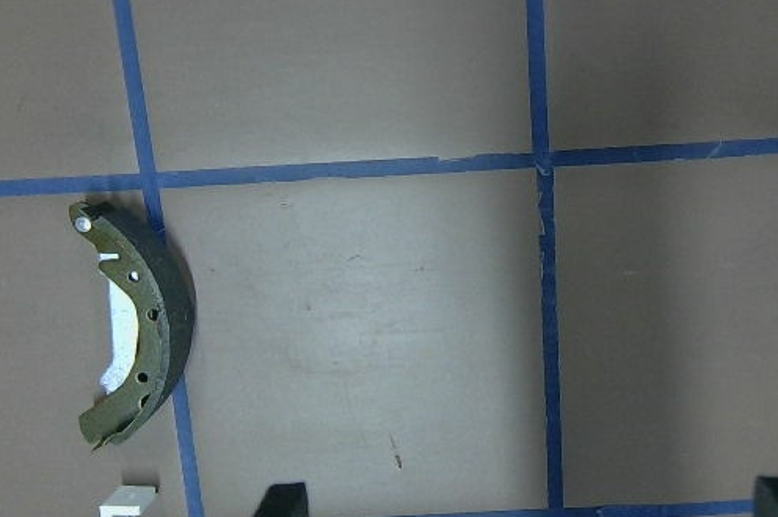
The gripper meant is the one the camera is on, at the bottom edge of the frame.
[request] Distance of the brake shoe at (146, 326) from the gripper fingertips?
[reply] It's 35.2 centimetres.
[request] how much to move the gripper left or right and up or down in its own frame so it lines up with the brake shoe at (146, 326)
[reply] The gripper should go 21.2 centimetres to the left and 3.0 centimetres down.
